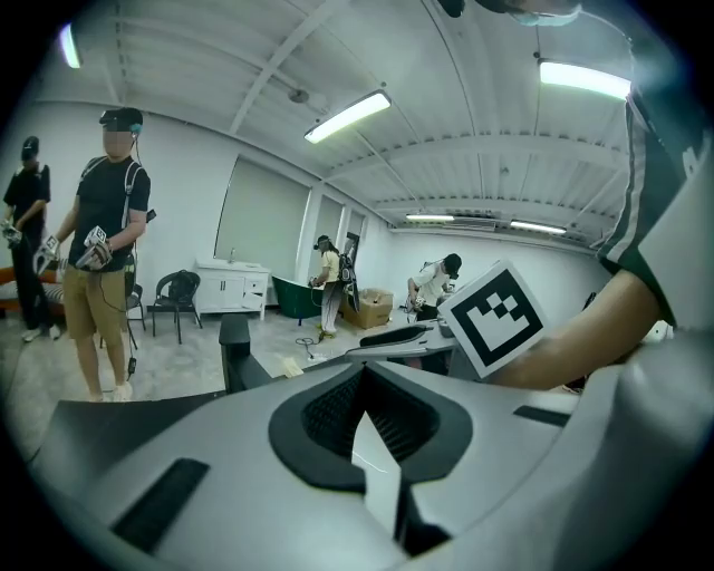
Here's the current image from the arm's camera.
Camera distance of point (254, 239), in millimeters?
2585 mm or so.

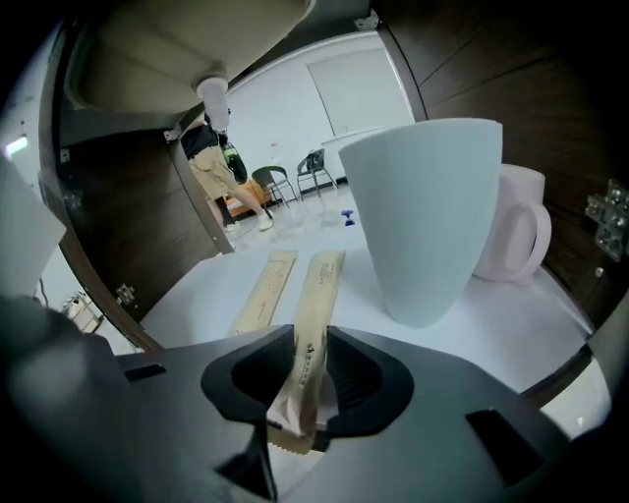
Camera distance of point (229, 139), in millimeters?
2525 mm or so.

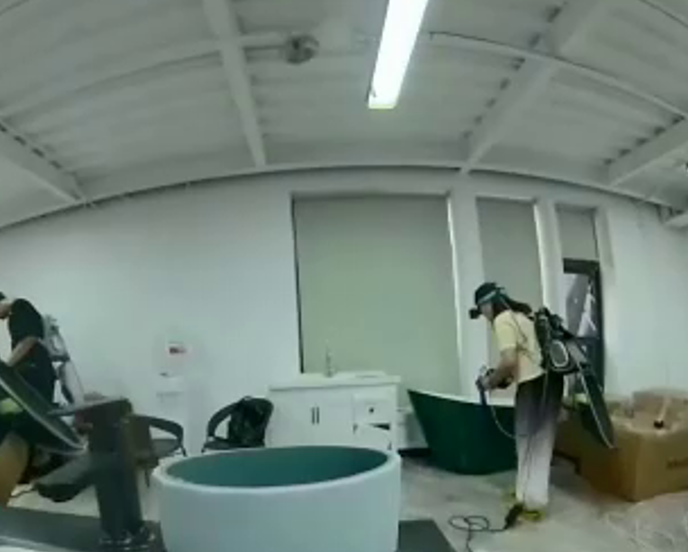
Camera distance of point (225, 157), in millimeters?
3175 mm or so.

